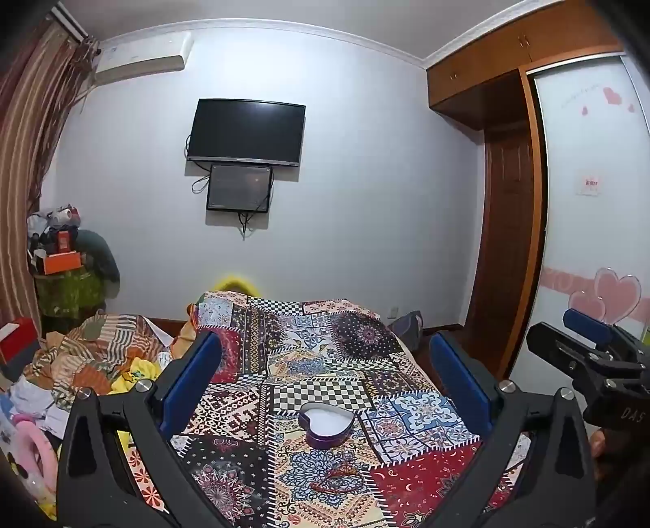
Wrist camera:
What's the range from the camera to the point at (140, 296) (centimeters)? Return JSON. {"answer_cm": 138.8}
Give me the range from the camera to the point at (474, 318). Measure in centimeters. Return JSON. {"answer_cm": 198.9}
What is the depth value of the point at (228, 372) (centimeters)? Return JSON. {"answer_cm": 64.7}
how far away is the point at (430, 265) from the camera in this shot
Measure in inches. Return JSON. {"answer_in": 77.5}
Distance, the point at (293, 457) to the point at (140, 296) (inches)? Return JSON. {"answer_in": 65.3}
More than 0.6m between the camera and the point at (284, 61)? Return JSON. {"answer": true}
